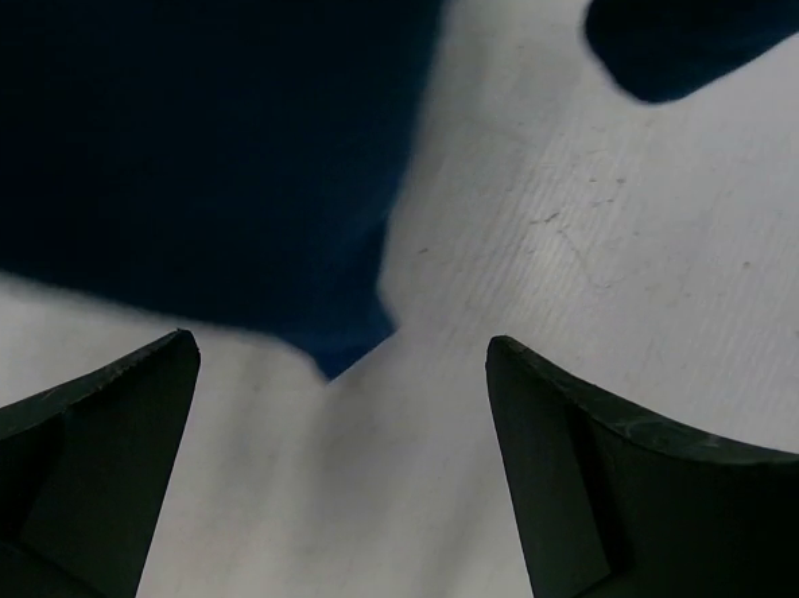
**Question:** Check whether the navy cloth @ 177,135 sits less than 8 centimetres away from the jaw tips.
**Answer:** no

